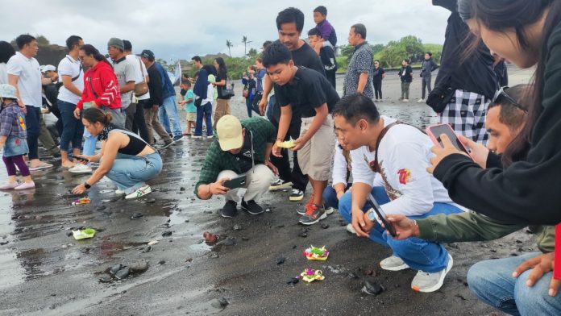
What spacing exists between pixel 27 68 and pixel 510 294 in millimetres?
7782

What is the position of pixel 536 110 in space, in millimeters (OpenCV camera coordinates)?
(925, -173, 1433)

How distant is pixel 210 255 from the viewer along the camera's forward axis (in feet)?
12.3

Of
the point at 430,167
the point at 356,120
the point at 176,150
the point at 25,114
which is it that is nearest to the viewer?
the point at 430,167

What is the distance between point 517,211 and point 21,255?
4.31 m

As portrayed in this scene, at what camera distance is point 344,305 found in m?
2.80

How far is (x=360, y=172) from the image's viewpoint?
10.8ft

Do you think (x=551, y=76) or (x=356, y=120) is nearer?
(x=551, y=76)

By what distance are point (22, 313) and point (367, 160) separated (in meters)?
2.84

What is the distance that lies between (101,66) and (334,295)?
18.4 feet

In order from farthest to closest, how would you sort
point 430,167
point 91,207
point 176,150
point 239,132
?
1. point 176,150
2. point 91,207
3. point 239,132
4. point 430,167

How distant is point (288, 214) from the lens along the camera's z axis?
15.7ft

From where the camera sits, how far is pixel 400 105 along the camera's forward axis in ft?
55.7

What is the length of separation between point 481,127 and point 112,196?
4911 millimetres

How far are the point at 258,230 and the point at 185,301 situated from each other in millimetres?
1459

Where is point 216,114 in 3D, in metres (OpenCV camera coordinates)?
(-1.77, -1.21, 10.95)

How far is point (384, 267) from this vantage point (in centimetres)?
330

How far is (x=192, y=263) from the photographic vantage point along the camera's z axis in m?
3.61

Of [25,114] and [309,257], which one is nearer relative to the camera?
[309,257]

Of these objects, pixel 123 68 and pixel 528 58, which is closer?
pixel 528 58

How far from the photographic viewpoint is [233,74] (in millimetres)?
69000

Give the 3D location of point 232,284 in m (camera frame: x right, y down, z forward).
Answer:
(-0.39, 1.02, 3.19)

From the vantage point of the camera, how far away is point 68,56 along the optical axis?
288 inches
